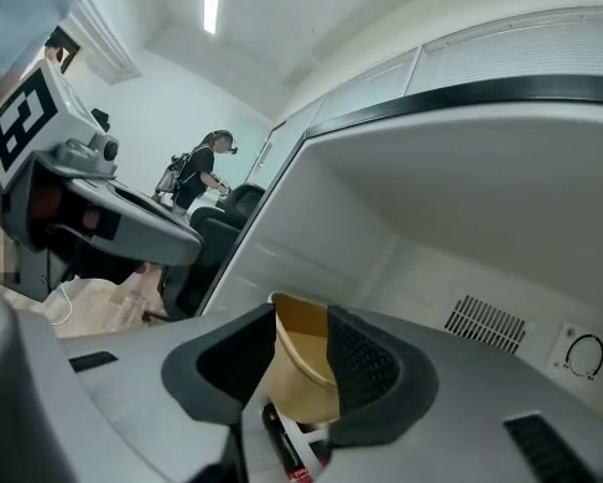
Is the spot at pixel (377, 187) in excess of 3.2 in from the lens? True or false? true
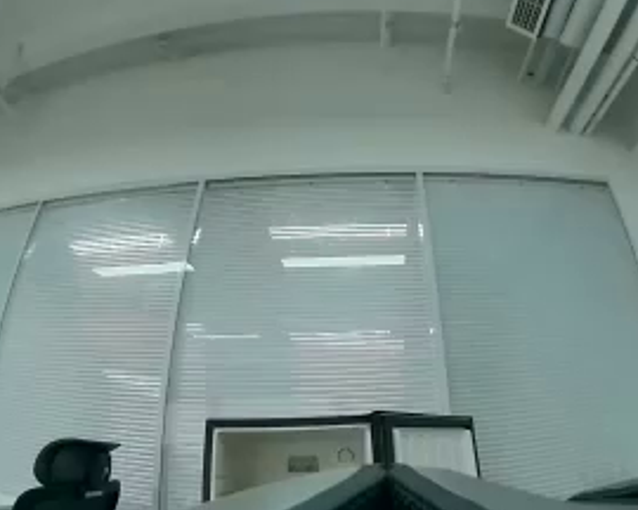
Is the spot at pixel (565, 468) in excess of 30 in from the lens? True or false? true
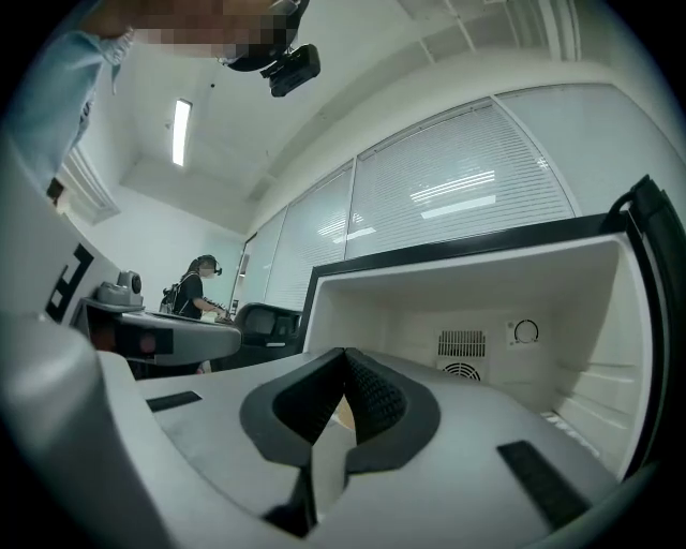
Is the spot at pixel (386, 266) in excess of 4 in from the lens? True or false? true
